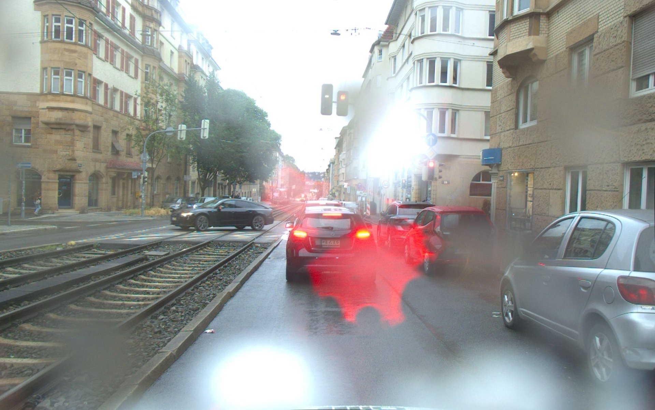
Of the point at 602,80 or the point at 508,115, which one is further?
the point at 508,115

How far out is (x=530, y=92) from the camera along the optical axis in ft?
61.2

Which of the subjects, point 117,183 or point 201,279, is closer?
point 201,279

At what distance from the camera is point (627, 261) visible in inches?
179

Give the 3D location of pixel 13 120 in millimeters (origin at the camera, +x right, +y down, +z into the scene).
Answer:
(-21143, -5107, 36460)

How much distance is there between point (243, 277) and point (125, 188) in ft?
131

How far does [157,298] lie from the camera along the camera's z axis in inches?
366

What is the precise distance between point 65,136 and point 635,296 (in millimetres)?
38166

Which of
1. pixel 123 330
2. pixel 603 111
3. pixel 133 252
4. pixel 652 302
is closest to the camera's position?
pixel 652 302

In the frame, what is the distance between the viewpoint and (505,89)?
20.8 m

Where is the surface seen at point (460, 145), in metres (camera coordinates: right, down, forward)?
(8.59, -3.60, 37.17)

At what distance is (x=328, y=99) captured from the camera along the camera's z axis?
24585 millimetres

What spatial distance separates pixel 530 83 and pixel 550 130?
278 centimetres

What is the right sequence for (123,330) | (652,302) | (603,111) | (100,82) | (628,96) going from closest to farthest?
(652,302) < (123,330) < (628,96) < (603,111) < (100,82)

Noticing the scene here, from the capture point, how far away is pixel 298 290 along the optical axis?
9908 millimetres

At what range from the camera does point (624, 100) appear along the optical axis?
41.3 ft

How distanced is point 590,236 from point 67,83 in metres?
37.5

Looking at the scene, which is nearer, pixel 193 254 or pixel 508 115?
pixel 193 254

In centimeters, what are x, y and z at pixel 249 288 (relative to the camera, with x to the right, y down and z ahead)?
(-149, 147, 981)

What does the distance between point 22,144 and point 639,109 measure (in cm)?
3703

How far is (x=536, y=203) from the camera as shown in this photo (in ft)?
57.1

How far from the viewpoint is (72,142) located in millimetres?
36512

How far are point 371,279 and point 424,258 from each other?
241cm
